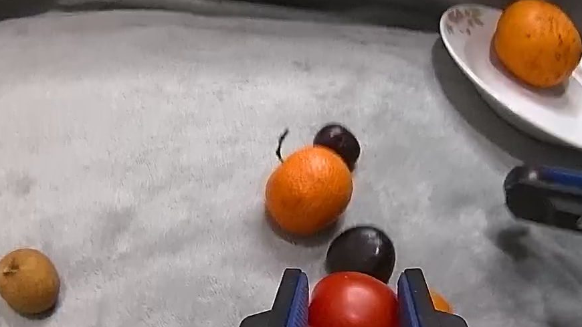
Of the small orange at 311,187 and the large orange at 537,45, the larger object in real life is the large orange.
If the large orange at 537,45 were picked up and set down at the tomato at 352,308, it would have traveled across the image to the left.
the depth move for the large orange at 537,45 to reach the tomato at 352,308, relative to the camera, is closer
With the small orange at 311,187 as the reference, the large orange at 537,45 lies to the right in the picture.
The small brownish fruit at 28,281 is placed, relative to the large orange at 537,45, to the left in this shot.
